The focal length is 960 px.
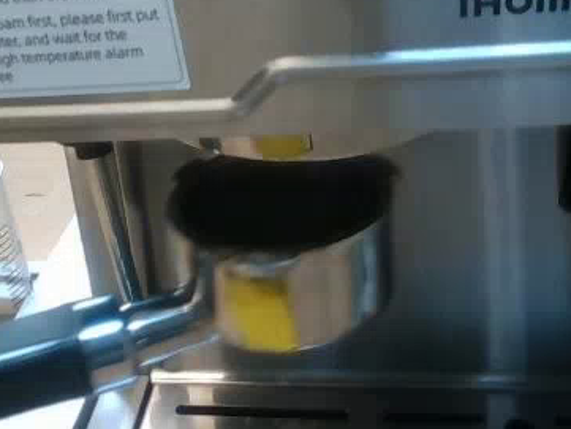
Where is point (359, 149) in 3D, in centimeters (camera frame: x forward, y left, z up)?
(19.7, -1.5, 1.3)

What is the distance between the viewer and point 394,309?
1.155 ft

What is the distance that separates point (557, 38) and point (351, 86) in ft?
0.122

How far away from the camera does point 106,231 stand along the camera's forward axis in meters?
0.338

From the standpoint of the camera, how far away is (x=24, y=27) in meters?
0.185

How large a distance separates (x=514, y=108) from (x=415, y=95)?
0.061ft

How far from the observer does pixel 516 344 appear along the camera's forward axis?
1.160 feet

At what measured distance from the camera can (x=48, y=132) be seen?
19.8cm

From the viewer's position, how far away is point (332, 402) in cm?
36.2

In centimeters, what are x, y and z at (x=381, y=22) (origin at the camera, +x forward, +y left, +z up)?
(17.6, -1.7, 3.4)

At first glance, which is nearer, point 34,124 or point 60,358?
point 34,124

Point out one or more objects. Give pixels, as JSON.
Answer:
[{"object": "holder", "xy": [298, 282]}]

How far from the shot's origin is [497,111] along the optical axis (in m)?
0.183

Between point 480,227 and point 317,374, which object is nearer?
point 480,227

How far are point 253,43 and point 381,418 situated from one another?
20.6cm

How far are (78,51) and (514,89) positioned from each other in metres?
0.082

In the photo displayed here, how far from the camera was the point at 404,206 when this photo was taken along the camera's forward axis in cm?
32.8
